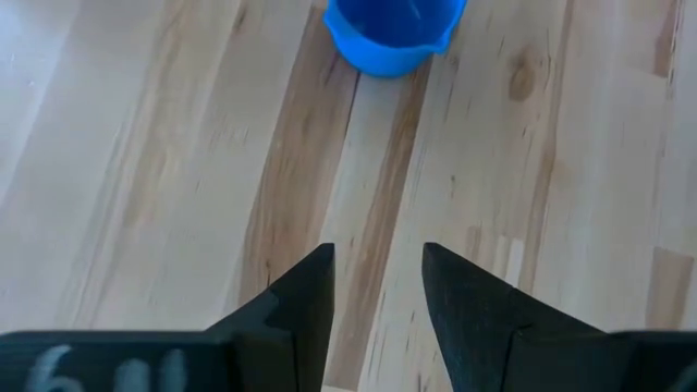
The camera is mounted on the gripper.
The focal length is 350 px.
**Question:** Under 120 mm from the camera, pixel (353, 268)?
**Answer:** No

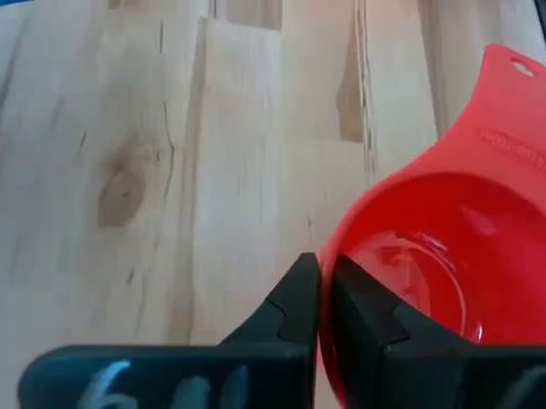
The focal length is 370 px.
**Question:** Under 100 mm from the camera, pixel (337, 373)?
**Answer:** Yes

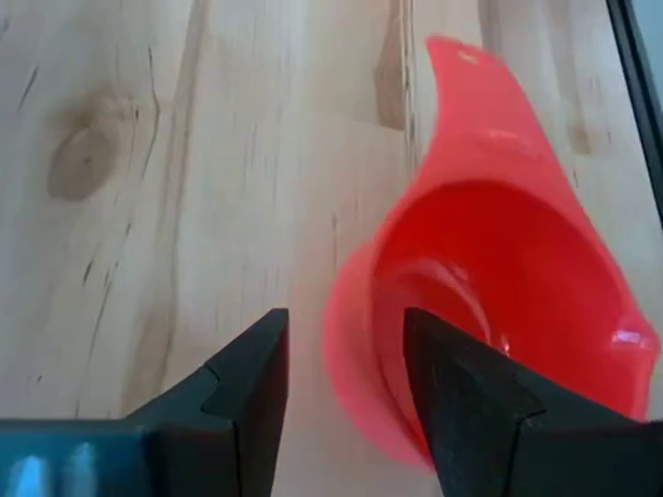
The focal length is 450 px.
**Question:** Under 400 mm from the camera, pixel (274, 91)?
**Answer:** Yes

